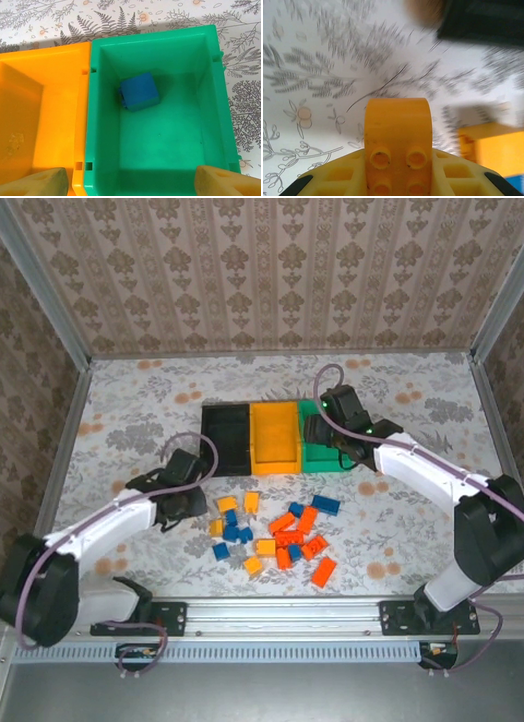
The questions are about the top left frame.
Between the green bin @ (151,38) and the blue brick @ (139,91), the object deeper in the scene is the blue brick.
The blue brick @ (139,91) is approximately 4.1 cm in width.
